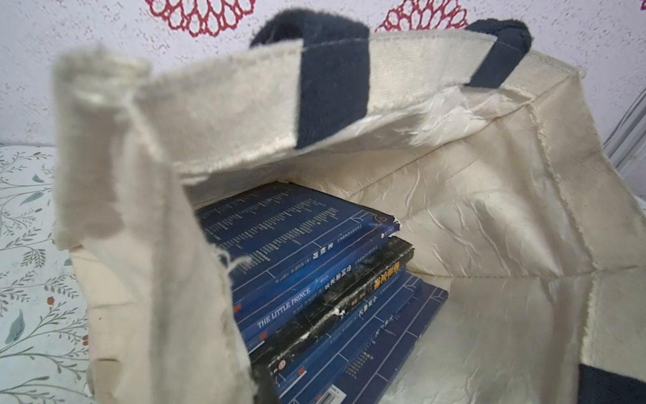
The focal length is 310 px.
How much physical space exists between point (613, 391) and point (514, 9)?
0.529 metres

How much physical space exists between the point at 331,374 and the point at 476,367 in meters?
0.111

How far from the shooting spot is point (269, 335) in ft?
0.674

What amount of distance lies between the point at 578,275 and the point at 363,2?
0.419m

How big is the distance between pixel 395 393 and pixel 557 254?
15.1cm

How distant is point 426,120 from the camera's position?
183mm

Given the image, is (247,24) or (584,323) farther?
(247,24)

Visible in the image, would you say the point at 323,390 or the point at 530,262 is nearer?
the point at 323,390

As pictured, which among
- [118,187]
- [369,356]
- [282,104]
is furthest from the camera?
[369,356]

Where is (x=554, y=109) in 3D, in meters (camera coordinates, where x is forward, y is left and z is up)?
(0.252, -0.151, 0.058)

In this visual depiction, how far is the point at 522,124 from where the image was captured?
0.266 m

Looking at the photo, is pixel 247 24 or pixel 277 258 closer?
pixel 277 258

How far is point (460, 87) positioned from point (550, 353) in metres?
0.177

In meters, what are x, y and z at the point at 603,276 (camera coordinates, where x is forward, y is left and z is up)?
(0.244, -0.174, -0.045)

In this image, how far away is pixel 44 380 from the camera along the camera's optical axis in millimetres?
203

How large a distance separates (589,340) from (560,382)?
0.029 metres

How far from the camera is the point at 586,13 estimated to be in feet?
1.923

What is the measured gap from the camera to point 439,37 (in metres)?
0.141

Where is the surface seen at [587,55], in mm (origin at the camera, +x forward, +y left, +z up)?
(628, -420, 224)

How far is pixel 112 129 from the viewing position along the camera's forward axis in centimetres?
4.8

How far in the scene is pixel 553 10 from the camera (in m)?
0.572

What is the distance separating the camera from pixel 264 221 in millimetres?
282

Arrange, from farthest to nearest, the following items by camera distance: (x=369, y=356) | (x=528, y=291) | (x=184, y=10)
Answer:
1. (x=184, y=10)
2. (x=528, y=291)
3. (x=369, y=356)
